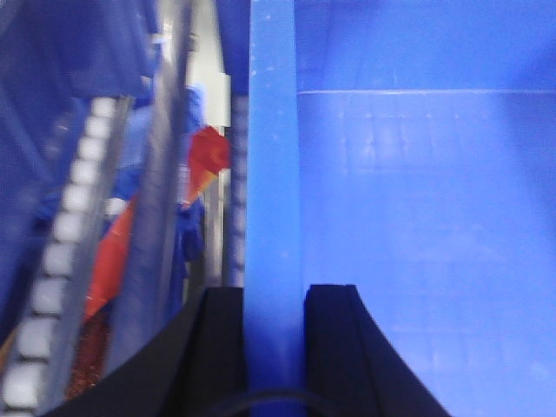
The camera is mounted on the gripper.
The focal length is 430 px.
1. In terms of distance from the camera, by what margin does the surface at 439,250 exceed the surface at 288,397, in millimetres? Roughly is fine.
~196 millimeters
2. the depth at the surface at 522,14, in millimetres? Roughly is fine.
~273 millimeters
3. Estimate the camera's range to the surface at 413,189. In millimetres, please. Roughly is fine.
~298 millimeters
